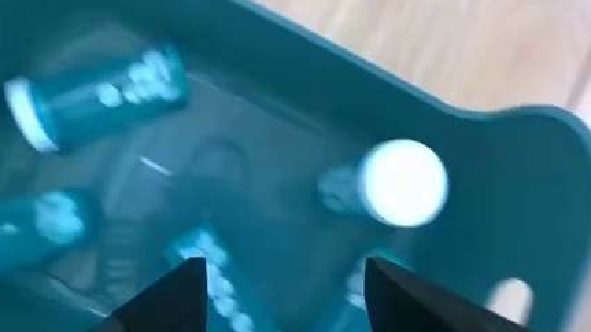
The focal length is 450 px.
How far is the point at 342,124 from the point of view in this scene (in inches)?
7.72

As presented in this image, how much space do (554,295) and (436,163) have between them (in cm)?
4.8

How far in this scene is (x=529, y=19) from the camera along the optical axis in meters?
0.23

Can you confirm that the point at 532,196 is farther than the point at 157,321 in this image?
Yes

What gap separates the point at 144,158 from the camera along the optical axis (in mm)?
179

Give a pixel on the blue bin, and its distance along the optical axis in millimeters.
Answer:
(519, 157), 149 millimeters

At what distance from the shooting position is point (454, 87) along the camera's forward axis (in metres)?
0.22

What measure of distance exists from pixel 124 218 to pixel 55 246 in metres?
0.03

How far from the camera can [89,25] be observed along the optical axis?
17.6 cm

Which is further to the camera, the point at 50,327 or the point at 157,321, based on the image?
the point at 50,327

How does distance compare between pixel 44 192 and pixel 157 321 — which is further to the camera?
pixel 44 192

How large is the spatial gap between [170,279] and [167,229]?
0.10m

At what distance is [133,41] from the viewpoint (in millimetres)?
180

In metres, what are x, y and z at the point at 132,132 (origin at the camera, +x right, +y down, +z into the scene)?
(-0.067, -0.014, 0.177)

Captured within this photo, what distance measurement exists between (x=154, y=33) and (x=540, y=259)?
0.515 ft

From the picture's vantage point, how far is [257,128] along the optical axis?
0.19 metres

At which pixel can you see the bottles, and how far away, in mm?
(102, 95), 161 mm

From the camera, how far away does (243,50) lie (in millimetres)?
165

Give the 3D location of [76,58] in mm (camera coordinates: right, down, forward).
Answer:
(-90, -44, 175)
